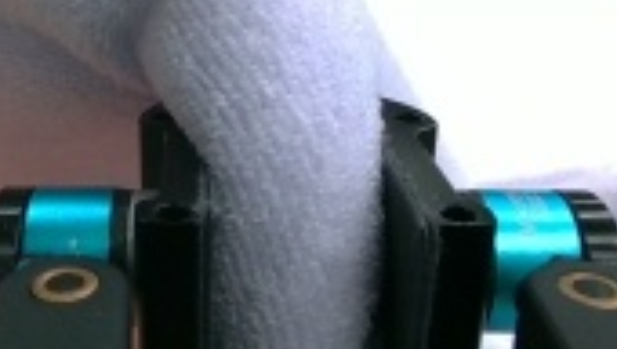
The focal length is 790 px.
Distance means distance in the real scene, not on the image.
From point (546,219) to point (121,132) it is 5 cm.
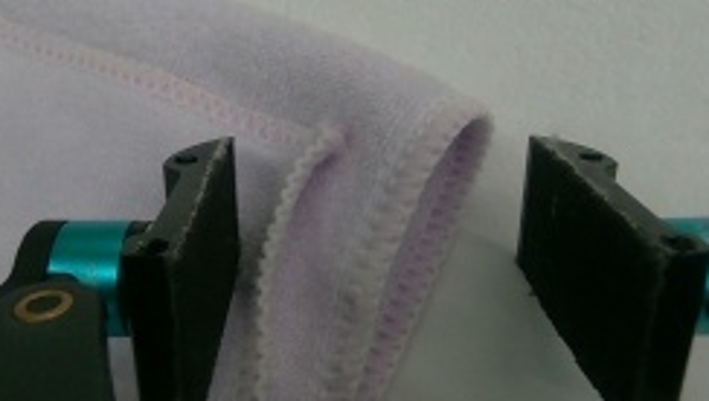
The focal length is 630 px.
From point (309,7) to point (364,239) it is 6 cm.
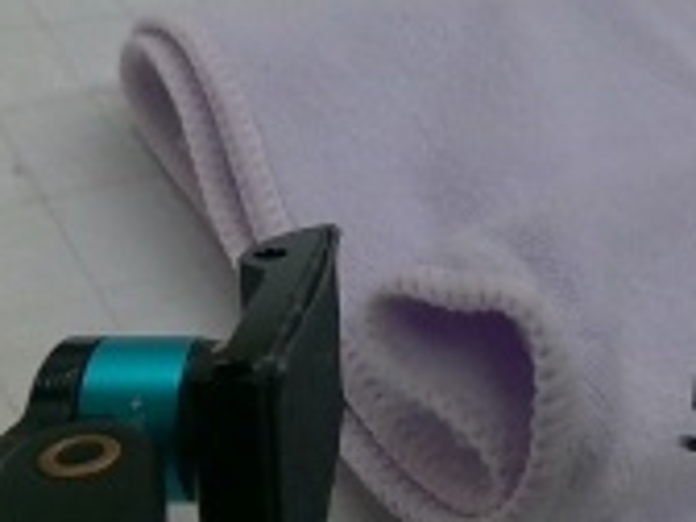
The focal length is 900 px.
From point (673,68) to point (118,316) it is 17 cm.
